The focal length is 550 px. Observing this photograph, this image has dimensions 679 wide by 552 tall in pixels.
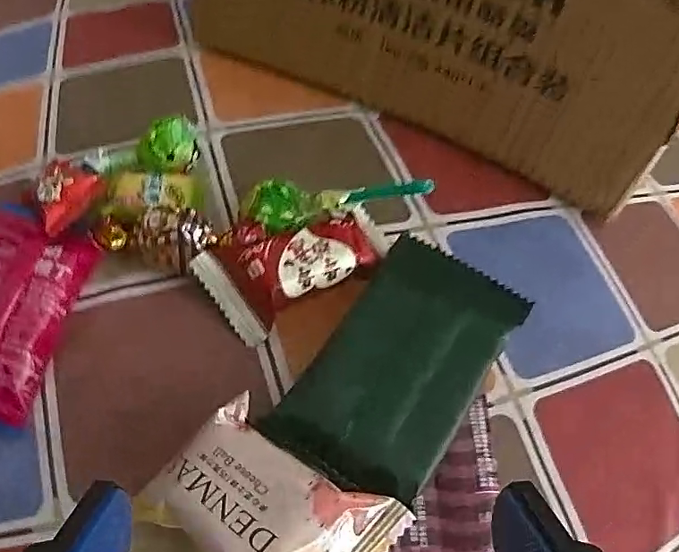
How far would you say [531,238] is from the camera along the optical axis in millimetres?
224

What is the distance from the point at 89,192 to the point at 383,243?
106mm

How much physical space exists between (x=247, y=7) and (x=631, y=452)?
0.815ft

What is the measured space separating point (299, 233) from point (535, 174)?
0.394 feet

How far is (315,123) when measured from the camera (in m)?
0.246

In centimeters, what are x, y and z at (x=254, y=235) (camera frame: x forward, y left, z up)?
(17.5, 2.7, 1.3)

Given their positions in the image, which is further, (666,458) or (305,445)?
(666,458)

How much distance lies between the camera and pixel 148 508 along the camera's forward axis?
12.6 centimetres

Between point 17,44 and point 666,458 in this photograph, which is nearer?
point 666,458

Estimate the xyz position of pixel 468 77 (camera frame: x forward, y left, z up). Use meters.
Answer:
(0.216, -0.054, 0.083)

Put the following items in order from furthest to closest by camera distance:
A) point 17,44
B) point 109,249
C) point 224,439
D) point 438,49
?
point 17,44
point 438,49
point 109,249
point 224,439

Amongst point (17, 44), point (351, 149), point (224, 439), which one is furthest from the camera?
point (17, 44)

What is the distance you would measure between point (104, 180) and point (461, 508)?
0.164 m

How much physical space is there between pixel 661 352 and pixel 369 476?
143 mm

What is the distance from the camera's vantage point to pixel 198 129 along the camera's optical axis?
0.235 m

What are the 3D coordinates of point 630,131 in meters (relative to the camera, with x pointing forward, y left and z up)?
(0.194, -0.116, 0.060)

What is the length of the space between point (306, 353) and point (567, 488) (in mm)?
97

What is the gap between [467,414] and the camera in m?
0.155

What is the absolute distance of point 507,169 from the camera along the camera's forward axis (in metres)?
0.244

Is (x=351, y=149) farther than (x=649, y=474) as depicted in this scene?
Yes

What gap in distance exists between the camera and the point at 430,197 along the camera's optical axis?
22.8 cm

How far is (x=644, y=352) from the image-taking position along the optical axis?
0.198 m

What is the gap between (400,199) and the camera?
0.735 ft
